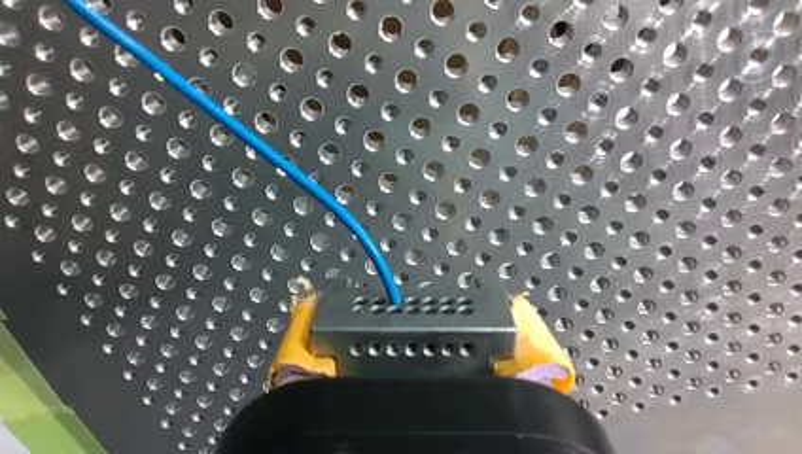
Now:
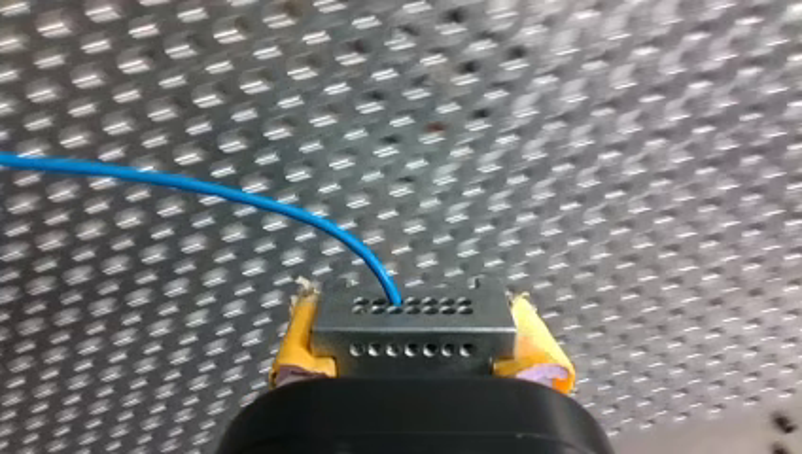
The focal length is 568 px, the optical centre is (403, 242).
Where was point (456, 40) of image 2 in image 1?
out of view
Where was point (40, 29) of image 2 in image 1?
out of view
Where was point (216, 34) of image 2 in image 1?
out of view
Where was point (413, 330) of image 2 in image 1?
moved
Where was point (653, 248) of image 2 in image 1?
out of view
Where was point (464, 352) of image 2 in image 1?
moved
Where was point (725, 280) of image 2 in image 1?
out of view
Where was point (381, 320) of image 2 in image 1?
moved
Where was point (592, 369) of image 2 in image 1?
out of view
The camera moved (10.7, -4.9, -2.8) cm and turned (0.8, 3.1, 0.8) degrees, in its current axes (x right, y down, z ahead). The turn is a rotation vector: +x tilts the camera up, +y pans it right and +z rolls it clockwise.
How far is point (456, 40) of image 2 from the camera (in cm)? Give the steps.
Same point in image 1: out of view, so can't triangulate
Depth by eye ≈ 21.8 cm
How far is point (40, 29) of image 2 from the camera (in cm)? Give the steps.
Same point in image 1: out of view, so can't triangulate
Depth by eye ≈ 21.0 cm
